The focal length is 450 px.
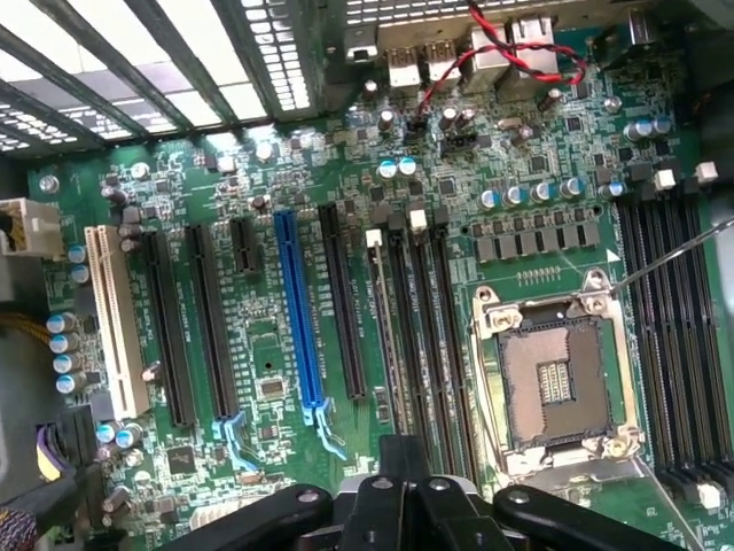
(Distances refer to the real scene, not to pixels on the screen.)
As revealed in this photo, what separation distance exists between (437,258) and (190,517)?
0.170 metres

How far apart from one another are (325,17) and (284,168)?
7.0cm

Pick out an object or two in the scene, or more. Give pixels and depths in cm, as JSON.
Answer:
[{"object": "cpu socket", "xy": [560, 383], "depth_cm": 22.0}]

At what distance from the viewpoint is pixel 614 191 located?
212 millimetres

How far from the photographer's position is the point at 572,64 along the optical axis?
218mm

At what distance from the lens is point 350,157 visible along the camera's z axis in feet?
0.708

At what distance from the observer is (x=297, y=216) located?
0.215 m

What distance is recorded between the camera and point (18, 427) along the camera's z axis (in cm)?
19.0

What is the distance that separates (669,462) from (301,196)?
0.728ft

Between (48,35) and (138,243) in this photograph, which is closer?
(48,35)

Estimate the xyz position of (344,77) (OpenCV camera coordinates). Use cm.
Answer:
(-1.0, -9.7, 21.4)

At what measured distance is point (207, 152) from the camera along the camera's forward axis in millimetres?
213

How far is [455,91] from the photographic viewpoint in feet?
0.712

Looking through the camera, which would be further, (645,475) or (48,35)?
(645,475)

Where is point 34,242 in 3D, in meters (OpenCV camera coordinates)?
(-0.140, -0.016, 0.188)

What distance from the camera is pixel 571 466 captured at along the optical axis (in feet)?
0.705

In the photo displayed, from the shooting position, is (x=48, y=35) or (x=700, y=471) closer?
(x=48, y=35)

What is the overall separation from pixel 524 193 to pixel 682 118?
0.306 feet
